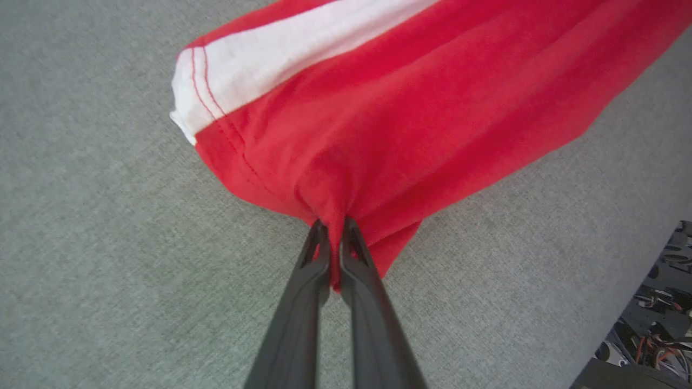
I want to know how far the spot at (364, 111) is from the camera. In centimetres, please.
11.3 centimetres
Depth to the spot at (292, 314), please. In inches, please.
2.4 inches
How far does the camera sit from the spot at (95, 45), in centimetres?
15.4 centimetres
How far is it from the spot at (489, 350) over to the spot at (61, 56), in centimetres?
30.3 centimetres
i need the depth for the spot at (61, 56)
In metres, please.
0.152 metres
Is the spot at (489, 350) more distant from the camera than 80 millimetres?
Yes
